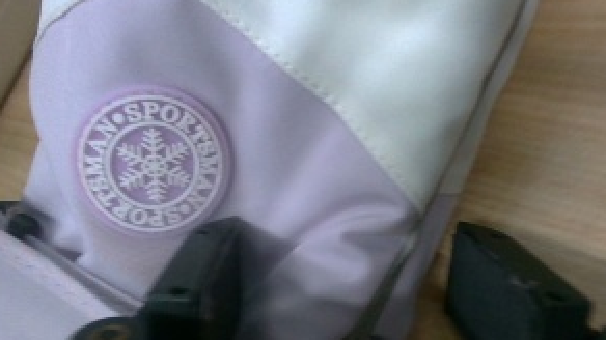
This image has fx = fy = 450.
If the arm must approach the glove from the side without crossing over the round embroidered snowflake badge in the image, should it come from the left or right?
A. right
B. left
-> A
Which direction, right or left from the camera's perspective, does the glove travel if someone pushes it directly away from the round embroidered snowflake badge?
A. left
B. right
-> B
